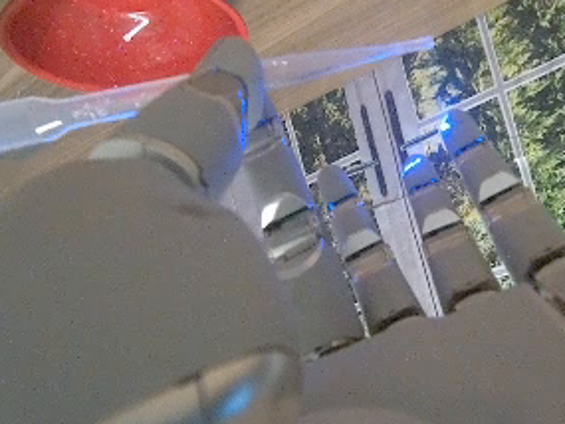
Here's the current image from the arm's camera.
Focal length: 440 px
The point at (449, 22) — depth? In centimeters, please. 51.1 centimeters or so.
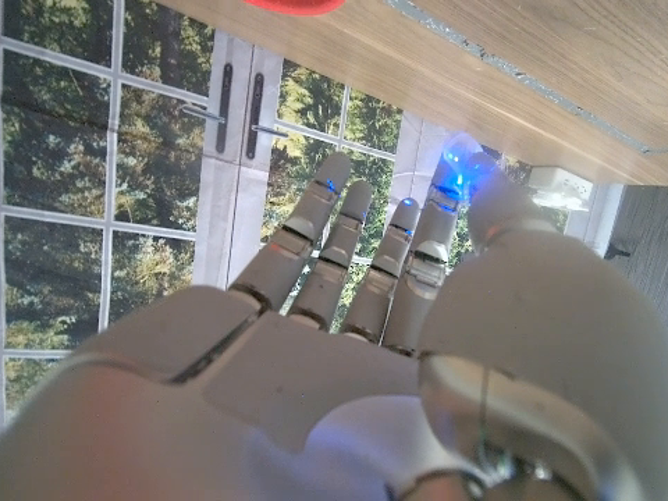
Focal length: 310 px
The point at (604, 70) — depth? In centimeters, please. 29.6 centimeters or so.
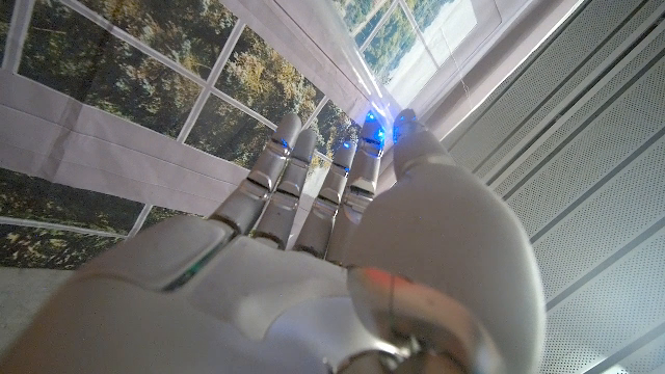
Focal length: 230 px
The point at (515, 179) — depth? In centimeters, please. 109.3 centimeters or so.
